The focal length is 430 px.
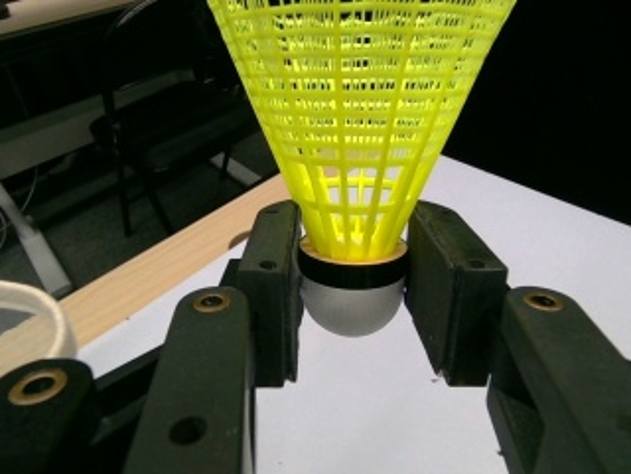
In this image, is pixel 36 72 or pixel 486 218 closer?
pixel 486 218

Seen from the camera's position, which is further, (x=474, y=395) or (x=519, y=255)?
(x=519, y=255)

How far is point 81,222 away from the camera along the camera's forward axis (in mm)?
1598

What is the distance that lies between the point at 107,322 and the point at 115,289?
0.046 metres

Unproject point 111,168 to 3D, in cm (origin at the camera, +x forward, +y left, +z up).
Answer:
(185.9, 87.6, 29.3)

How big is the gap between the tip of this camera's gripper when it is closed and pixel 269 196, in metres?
0.444

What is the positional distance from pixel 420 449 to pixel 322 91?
275 millimetres

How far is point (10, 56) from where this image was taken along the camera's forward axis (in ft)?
2.691

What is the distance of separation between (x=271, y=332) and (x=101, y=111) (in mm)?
1661

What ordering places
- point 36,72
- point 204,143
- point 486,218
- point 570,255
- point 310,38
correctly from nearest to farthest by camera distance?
point 310,38 < point 570,255 < point 486,218 < point 204,143 < point 36,72

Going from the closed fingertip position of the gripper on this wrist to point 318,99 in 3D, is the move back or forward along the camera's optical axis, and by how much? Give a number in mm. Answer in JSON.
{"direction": "back", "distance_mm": 44}

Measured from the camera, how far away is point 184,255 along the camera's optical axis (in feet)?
1.560

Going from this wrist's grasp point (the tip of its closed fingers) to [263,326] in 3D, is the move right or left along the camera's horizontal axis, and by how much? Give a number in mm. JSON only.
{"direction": "left", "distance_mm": 22}

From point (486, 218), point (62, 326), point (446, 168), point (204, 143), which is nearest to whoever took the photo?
point (62, 326)

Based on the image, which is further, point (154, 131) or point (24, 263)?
point (24, 263)

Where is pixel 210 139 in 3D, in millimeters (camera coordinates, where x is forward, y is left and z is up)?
(1118, 273, 253)

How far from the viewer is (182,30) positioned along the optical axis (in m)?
1.073

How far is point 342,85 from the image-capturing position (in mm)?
67

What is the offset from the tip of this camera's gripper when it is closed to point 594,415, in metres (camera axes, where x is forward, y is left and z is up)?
(-0.066, -0.019, -0.013)

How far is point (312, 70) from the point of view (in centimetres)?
6.5

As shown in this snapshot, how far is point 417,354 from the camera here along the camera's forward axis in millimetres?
331

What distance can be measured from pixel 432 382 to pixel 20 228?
1631 millimetres

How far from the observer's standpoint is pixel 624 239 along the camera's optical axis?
39.8 cm

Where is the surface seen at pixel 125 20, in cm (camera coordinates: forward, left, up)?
(86.3, 38.1, 43.3)

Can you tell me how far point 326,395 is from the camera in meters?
0.314

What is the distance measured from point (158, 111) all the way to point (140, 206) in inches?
19.55

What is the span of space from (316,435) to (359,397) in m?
0.041
